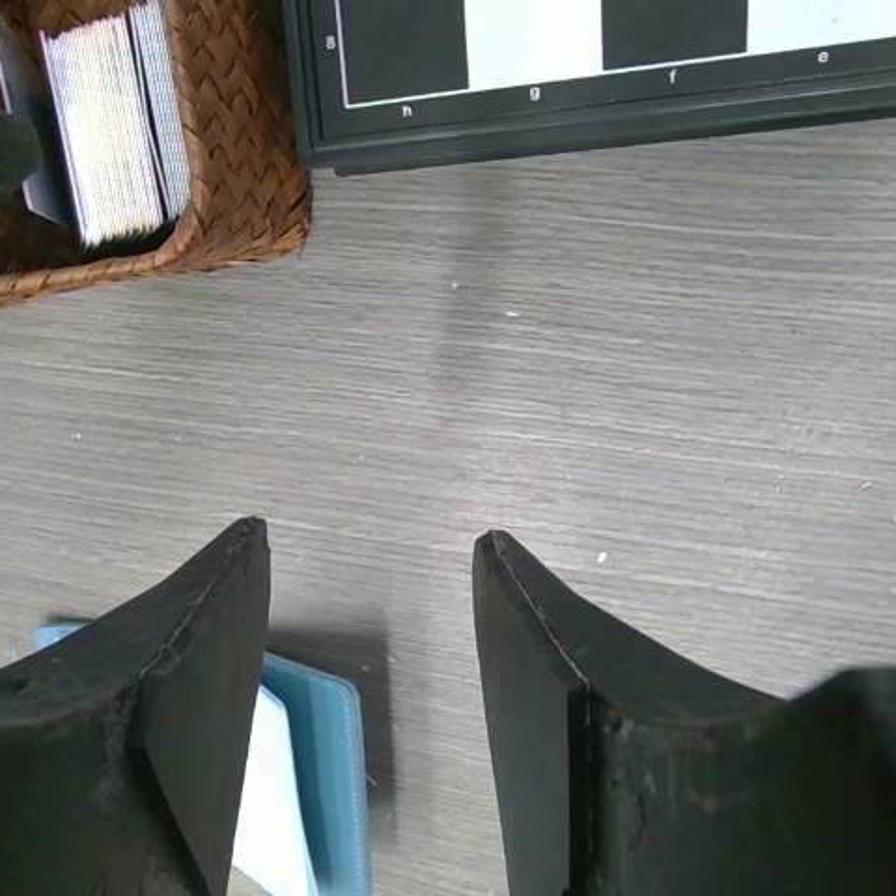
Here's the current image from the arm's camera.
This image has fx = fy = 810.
If the hand keeps moving straight where it points, how far until the fingertips are level with the brown wicker basket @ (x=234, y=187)? (Unit: metres)
0.110 meters in the pointing direction.

By how much, and which way, is the brown wicker basket off to the side of the gripper? (Unit: metres)
Probably 0.038 meters left.

